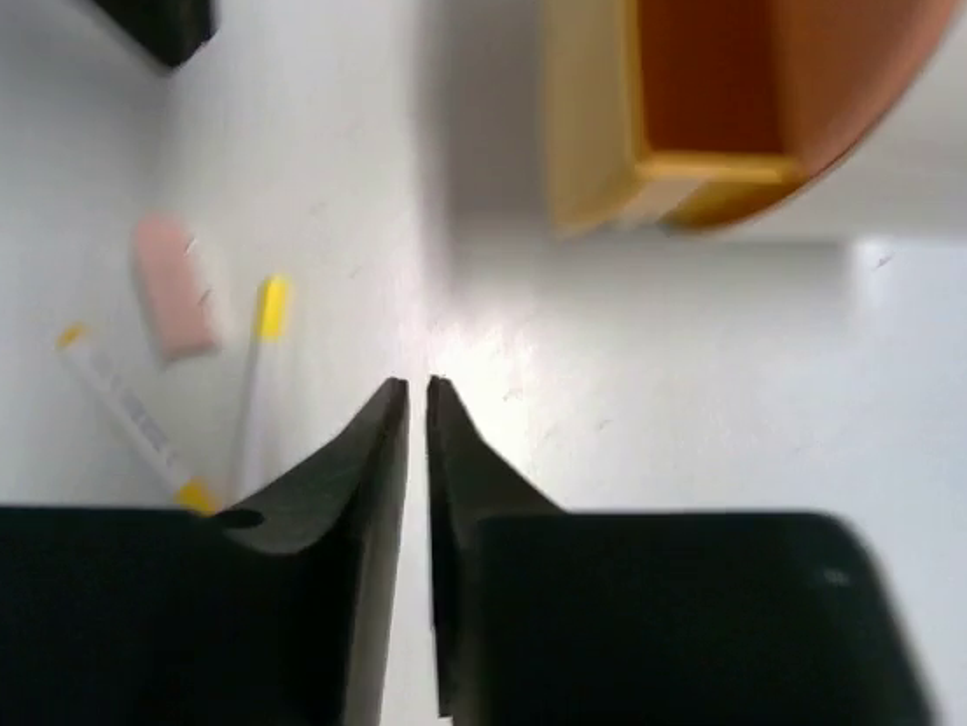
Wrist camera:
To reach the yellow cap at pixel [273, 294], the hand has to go left.
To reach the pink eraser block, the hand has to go left.
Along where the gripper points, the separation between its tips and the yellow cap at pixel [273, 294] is 0.146 metres.
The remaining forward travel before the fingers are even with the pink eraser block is 0.127 metres.
